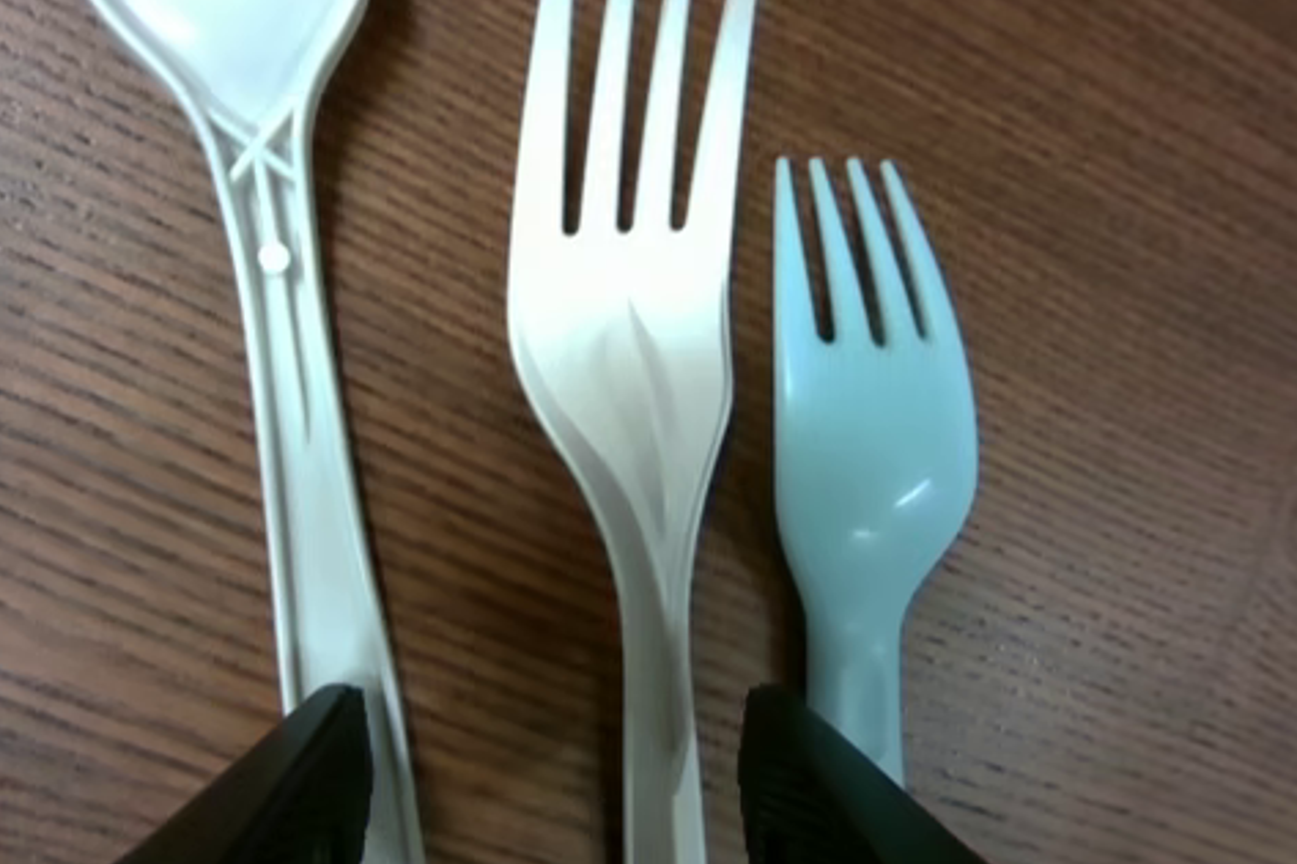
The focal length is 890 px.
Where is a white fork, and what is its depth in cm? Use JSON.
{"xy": [612, 292], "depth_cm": 10.2}
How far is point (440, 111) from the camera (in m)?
0.101
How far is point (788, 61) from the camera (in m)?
0.110
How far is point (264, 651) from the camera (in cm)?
9.9
